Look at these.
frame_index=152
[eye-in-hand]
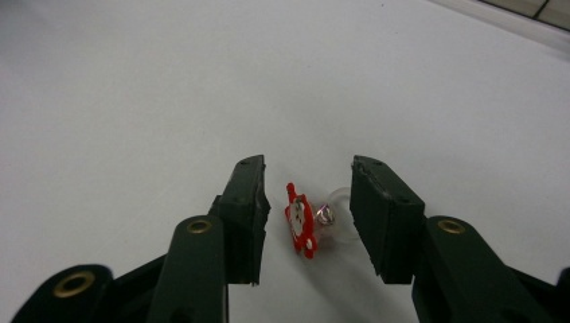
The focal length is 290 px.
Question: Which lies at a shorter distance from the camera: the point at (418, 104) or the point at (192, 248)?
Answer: point at (192, 248)

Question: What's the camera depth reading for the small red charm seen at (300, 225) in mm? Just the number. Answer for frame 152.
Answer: 93

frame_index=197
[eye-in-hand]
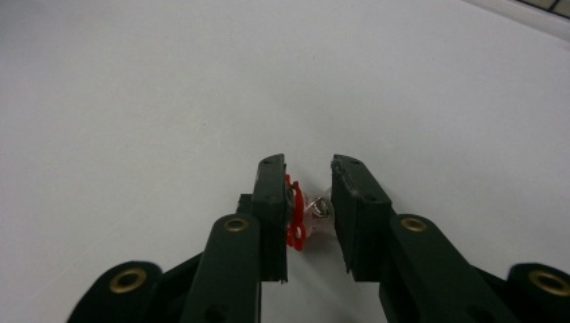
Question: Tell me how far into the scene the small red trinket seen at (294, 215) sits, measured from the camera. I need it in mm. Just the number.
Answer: 91

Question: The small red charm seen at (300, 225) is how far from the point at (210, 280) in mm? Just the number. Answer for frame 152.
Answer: 44

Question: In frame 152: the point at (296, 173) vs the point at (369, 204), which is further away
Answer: point at (296, 173)

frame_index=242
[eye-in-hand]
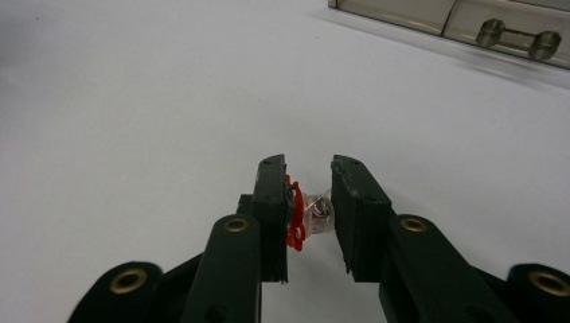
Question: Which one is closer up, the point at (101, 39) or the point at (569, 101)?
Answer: point at (569, 101)

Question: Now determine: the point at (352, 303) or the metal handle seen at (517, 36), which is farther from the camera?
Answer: metal handle seen at (517, 36)

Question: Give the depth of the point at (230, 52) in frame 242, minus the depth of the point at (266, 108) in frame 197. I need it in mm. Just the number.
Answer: 60

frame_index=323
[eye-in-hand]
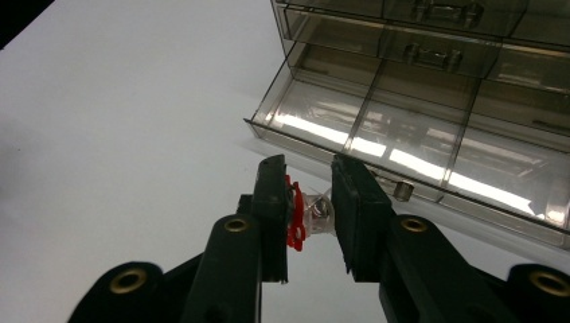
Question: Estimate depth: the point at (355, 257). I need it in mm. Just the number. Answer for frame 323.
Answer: 77

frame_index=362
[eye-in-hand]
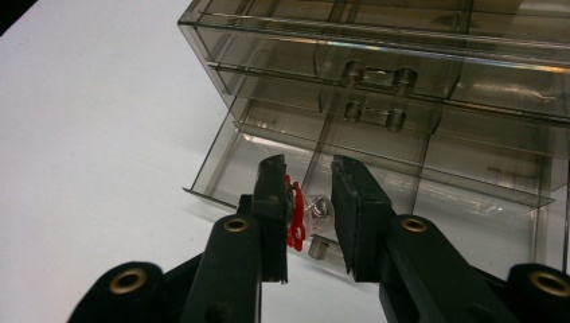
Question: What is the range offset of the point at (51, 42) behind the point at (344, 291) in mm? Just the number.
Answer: 189

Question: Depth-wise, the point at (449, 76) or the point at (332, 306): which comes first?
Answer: point at (449, 76)

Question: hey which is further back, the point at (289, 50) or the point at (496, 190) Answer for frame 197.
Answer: point at (289, 50)

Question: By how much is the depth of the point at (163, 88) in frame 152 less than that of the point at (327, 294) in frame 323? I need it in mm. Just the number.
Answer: 26

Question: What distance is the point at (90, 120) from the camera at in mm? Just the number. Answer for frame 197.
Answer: 152

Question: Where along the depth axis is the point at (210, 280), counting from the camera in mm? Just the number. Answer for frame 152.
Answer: 53

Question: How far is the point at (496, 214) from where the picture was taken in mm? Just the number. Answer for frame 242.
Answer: 127

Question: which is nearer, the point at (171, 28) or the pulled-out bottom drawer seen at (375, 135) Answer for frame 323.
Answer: pulled-out bottom drawer seen at (375, 135)

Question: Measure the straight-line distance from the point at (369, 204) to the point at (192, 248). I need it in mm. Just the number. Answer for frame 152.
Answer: 46

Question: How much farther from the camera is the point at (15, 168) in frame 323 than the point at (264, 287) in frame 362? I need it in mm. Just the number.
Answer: 102

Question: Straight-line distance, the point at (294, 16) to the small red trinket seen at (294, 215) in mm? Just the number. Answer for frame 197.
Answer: 125

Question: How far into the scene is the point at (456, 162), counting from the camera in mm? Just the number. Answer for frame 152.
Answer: 124

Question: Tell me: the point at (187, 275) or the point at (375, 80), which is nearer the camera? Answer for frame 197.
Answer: point at (187, 275)

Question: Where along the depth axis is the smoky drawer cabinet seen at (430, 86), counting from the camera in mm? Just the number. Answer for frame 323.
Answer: 235

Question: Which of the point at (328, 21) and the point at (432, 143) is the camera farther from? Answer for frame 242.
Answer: point at (328, 21)

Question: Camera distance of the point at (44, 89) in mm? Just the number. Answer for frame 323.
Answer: 343

